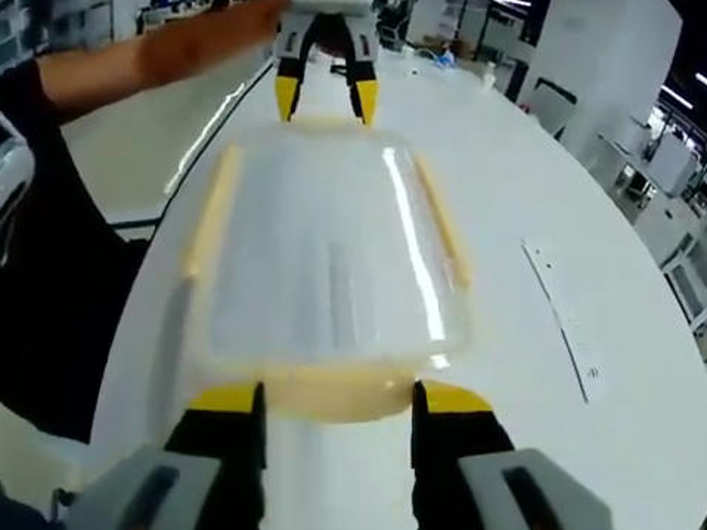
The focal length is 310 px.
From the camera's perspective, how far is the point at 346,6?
0.21 meters

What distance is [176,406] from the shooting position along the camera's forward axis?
0.760 ft

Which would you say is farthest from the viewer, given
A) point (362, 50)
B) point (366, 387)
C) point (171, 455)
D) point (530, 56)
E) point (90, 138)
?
point (530, 56)

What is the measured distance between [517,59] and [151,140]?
396.9 cm

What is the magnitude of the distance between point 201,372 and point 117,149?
246.1 cm

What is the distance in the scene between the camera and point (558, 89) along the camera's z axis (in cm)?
202.2

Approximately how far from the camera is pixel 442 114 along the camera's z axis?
83.9 cm

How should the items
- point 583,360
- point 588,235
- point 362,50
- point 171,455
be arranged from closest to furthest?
point 171,455, point 362,50, point 583,360, point 588,235

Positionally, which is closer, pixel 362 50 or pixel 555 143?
pixel 362 50

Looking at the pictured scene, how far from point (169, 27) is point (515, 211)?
0.67 metres

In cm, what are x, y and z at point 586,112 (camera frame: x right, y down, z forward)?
(205.3, -126.9, 188.8)

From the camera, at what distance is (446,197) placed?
20.73 inches

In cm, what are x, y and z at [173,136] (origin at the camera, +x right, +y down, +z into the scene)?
(-139.4, -99.0, 197.6)

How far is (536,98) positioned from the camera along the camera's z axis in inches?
56.13

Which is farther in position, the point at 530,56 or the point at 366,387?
the point at 530,56

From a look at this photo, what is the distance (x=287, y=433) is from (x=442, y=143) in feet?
2.22

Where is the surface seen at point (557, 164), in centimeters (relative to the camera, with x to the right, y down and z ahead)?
(66.5, -31.3, 81.3)

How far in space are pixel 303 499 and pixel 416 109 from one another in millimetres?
919

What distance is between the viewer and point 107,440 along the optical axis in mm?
185

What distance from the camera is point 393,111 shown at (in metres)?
0.77

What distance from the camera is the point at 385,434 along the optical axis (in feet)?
0.84

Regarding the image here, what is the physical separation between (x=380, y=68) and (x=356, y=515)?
139.0 centimetres
